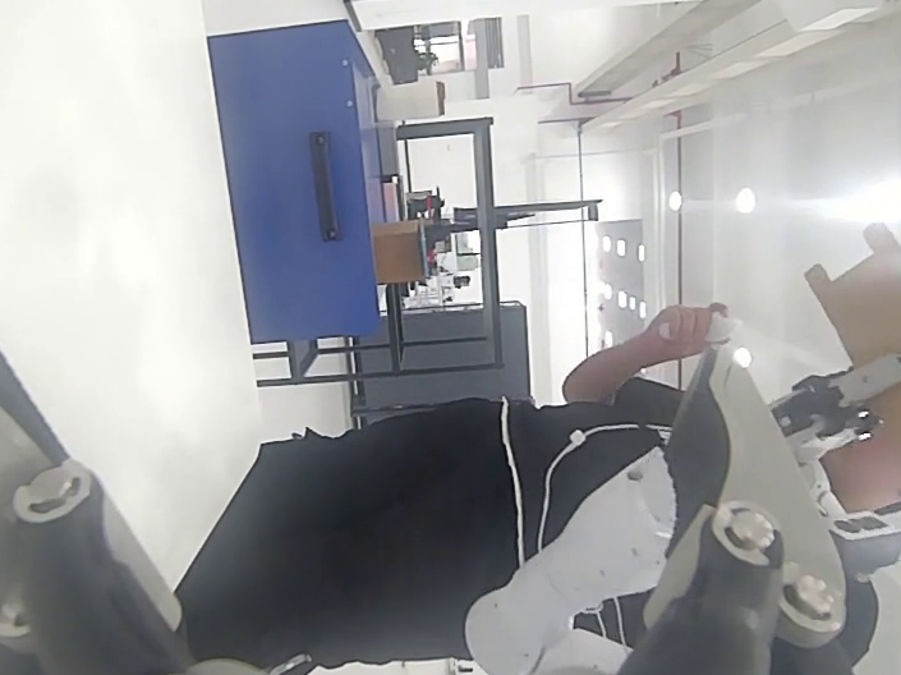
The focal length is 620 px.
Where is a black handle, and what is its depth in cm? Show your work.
Pixel: (318, 139)
Edges: (319, 130), (329, 241)
Apparent span = sqrt((329 - 319)^2 + (241 - 130)^2) = 111 px
True span: about 13.9 cm
Distance from the camera = focal length * true span / apparent span = 620 * 13.9 / 111 = 77.6 cm
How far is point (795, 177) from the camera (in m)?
5.516
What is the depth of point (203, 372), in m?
0.592
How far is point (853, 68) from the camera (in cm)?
505.9
